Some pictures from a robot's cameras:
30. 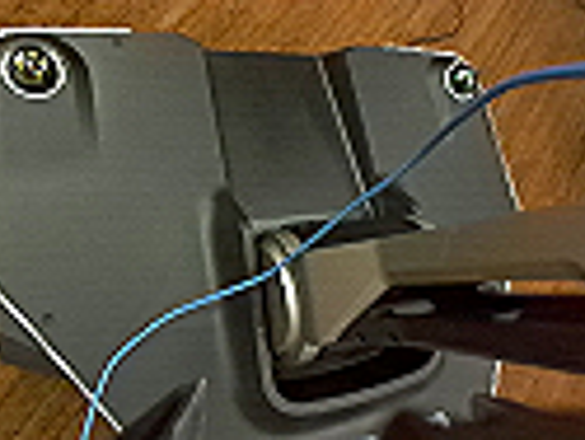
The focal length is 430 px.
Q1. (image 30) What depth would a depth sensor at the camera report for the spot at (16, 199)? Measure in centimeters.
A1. 35.8cm.

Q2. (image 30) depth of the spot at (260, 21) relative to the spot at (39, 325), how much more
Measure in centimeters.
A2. 47.2cm.

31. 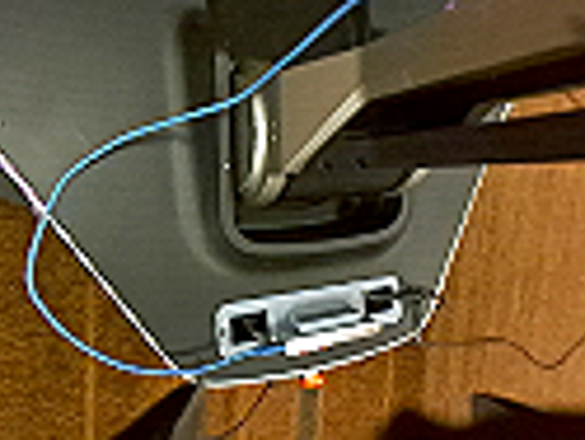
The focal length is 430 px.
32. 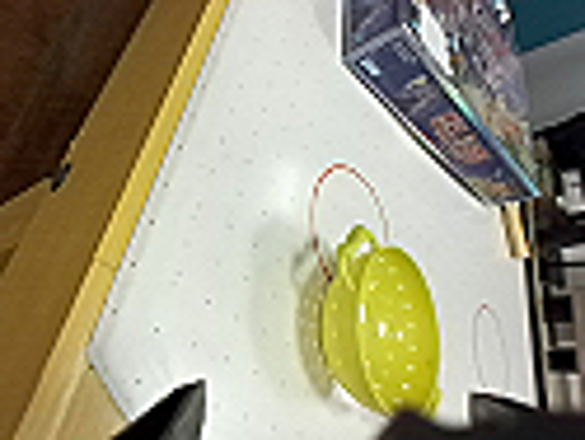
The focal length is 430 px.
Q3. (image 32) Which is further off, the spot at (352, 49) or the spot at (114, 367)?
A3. The spot at (352, 49).

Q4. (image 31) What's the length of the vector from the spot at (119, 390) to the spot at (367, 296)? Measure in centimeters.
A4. 46.8cm.

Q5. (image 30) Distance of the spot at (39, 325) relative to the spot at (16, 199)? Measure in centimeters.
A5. 11.2cm.

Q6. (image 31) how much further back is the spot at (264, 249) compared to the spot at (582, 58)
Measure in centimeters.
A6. 19.6cm.

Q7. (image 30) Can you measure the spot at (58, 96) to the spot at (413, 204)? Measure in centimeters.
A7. 40.5cm.

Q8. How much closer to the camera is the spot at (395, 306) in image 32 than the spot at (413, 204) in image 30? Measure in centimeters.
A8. 16.8cm.

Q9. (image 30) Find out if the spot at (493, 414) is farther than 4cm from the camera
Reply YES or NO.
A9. YES.

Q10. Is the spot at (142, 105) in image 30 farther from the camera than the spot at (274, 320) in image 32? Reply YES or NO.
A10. YES.

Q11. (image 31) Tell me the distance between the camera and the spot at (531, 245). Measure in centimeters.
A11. 119.6cm.

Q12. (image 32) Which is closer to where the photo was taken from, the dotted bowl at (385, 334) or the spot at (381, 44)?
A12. The dotted bowl at (385, 334).

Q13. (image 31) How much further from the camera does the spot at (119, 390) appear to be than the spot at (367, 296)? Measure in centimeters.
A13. 20.7cm.

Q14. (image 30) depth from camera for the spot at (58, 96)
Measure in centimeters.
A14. 38.5cm.

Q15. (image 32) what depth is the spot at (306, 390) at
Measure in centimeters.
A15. 30.0cm.

